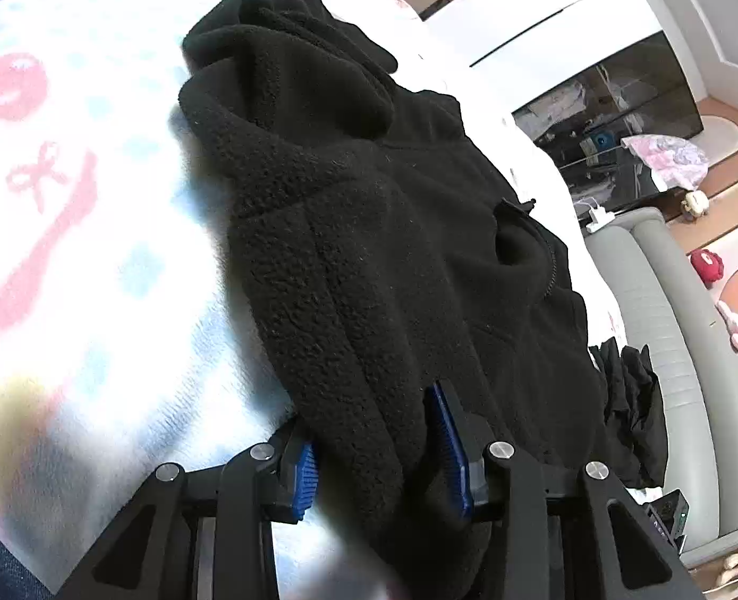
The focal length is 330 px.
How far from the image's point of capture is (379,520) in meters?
0.086

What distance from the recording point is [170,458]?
0.242 feet

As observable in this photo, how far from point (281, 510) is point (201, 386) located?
4.4 cm

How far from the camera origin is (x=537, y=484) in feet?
0.196

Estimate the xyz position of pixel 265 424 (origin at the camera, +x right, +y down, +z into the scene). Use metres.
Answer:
(-0.032, 0.038, 0.093)

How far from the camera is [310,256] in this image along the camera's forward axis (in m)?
0.090

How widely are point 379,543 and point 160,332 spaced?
0.318 feet

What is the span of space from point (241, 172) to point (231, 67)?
0.068 m

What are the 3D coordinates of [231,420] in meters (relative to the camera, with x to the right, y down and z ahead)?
(-0.041, 0.035, 0.088)

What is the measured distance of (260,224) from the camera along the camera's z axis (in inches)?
3.51

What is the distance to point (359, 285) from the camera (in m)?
0.093

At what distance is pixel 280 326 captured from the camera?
87mm

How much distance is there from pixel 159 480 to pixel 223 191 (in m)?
0.096

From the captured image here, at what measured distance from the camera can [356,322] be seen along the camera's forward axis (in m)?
0.092

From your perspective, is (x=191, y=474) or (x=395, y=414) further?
(x=395, y=414)

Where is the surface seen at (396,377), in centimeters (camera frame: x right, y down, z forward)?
(0.8, 2.2, 9.4)

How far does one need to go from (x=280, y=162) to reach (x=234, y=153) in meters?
0.016

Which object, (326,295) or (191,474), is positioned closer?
(191,474)

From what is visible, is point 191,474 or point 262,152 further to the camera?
point 262,152

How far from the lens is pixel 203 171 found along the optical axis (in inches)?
4.12
